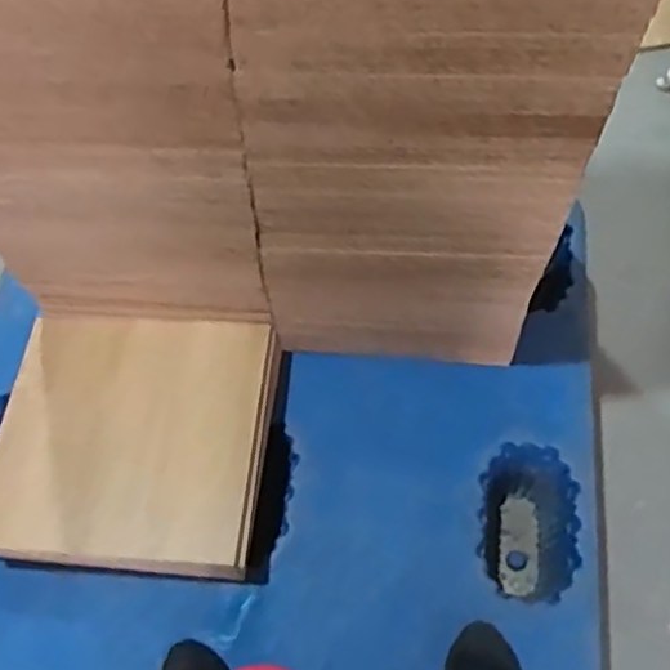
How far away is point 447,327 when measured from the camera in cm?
110.3

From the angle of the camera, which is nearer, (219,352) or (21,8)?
(21,8)

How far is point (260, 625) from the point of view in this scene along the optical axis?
992mm

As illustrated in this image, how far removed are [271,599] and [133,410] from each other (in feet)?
1.083

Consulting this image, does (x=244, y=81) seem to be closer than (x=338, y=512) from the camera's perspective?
Yes

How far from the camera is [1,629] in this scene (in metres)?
0.984

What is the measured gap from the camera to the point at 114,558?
37.90 inches

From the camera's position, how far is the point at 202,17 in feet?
2.277

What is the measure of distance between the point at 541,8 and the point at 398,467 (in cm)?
66.8

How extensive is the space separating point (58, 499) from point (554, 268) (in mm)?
853

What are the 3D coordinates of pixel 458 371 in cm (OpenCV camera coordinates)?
(19.4, 5.9, 118.8)

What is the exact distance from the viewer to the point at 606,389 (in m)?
1.313

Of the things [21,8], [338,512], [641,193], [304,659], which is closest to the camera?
[21,8]

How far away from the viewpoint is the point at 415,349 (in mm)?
1175

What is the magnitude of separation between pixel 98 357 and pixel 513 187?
0.641 meters

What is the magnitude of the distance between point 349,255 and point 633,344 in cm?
81.8

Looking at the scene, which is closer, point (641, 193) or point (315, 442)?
point (315, 442)

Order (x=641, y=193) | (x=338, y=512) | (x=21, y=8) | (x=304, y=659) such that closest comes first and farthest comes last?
(x=21, y=8) → (x=304, y=659) → (x=338, y=512) → (x=641, y=193)

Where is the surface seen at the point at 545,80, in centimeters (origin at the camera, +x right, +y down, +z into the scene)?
(19.7, -23.8, 72.1)

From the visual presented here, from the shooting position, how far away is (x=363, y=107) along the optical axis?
2.482 feet

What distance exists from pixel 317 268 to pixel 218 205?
0.539 ft

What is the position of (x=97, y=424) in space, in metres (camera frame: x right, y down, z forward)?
(-0.336, 0.127, 1.062)

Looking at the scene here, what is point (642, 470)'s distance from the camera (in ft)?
4.062
